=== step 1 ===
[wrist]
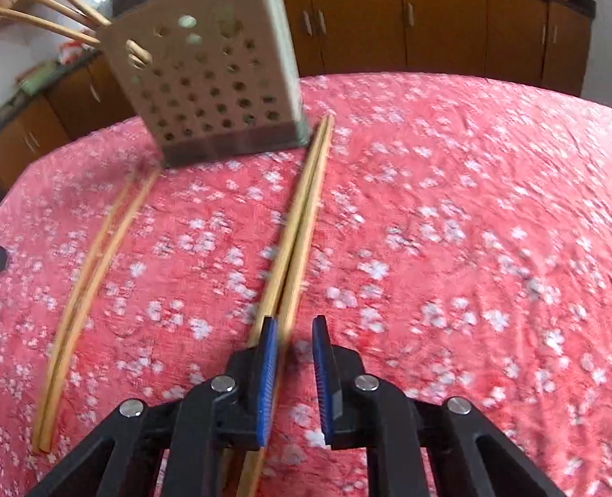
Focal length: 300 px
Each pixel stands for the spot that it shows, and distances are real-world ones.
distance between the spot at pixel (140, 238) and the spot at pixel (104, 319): 0.065 m
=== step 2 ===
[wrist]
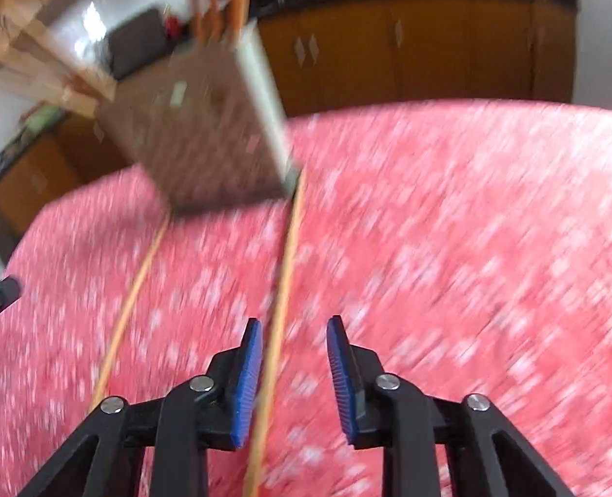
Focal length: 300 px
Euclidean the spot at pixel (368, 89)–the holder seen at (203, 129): 1.263 m
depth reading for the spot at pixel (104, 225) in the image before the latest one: 0.209 m
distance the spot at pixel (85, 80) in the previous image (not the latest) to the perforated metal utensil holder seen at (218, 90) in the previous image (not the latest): 1.597 m
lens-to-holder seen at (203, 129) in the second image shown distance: 0.204 m
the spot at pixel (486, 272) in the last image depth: 0.168 m
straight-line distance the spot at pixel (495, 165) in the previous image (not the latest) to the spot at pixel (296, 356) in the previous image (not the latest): 0.190 m
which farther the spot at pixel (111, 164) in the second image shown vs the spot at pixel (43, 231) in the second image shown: the spot at pixel (111, 164) in the second image shown
